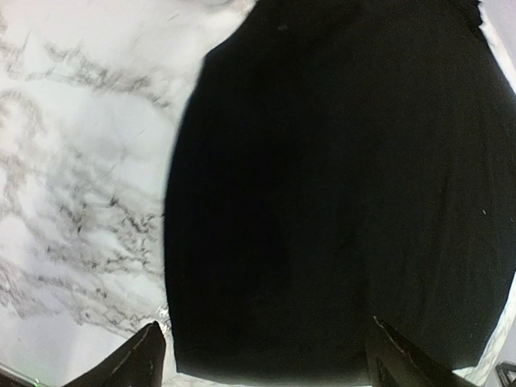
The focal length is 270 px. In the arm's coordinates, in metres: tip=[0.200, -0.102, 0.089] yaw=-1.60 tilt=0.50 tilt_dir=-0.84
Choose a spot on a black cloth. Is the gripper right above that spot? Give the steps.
Black cloth: at (341, 193)
Spot straight below the gripper: (218, 269)
Offset right in the picture ≈ 0.093 m
Offset up in the picture ≈ 0.046 m
Picture right, in the arm's axes = (cos(yaw), sin(yaw)) = (cos(-1.60), sin(-1.60)) = (-0.029, -1.000)
Picture up, in the arm's axes = (-sin(yaw), cos(yaw)) = (1.000, -0.029)
Move = offset right × picture right + offset up × picture up = 0.093 × (-0.029, -1.000) + 0.046 × (1.000, -0.029) = (0.043, -0.094) m
Goal = tip + move = (0.200, -0.102) + (0.043, -0.094) = (0.243, -0.196) m
Distance to move = √(0.043² + (-0.094)²) = 0.103 m
Lined up (within 0.02 m)? 0.103 ≥ 0.02, so no
